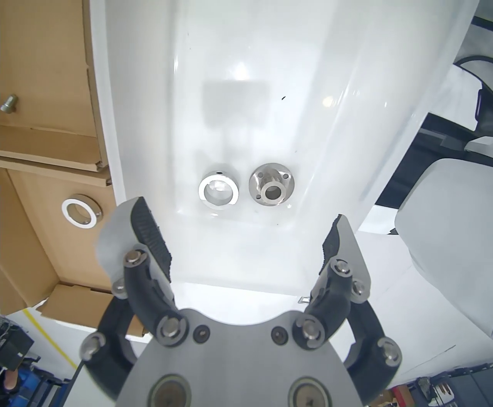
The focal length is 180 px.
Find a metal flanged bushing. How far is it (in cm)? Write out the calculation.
Location: (271, 185)
Edge pixels: (249, 184), (294, 184)
Span in pixels = 294 - 249 = 45 px
True span: about 5.4 cm
Depth = focal length * true span / span in pixels = 180 * 5.4 / 45 = 21.6 cm
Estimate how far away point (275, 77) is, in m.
0.175
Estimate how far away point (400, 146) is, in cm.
11.9
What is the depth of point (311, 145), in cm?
20.9
